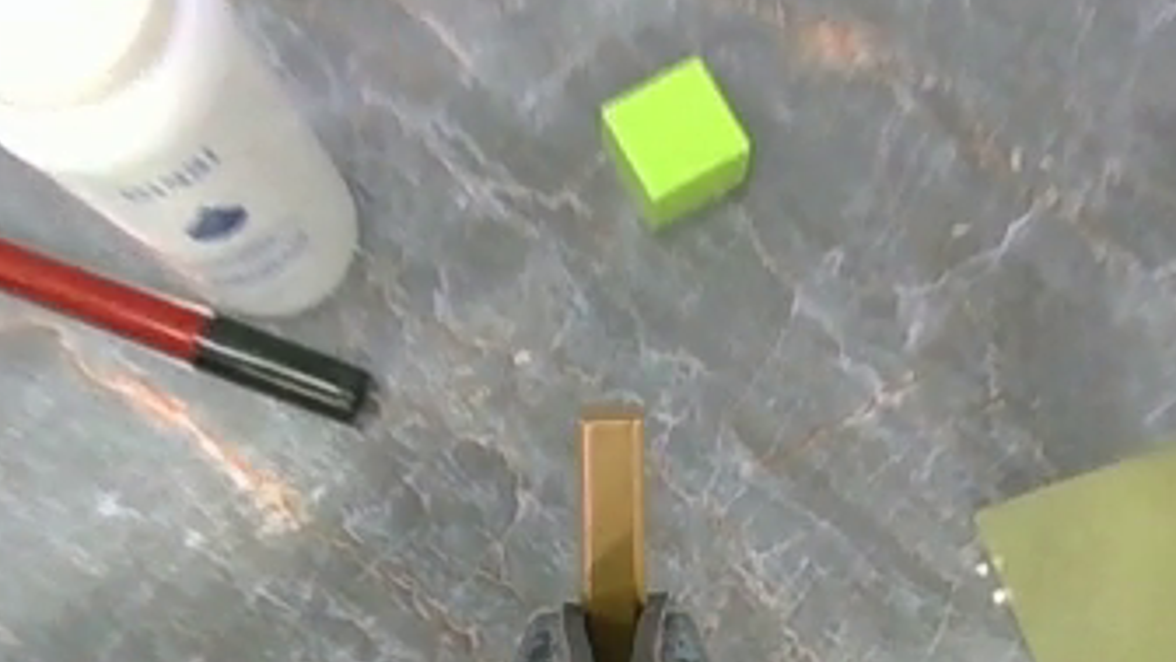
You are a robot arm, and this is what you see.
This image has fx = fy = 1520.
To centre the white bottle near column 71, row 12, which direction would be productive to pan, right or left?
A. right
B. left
B

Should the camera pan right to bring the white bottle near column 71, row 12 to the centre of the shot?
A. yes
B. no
B

